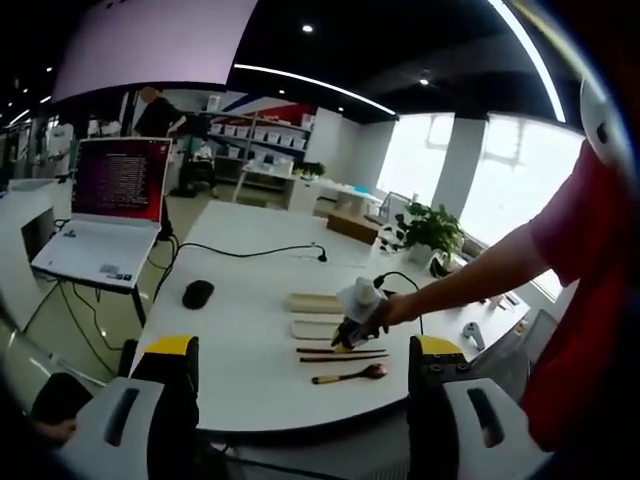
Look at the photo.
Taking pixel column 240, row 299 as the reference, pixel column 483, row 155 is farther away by 1.5 m.
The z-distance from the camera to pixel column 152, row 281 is 1.5 m.
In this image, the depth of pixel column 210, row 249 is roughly 0.7 m.
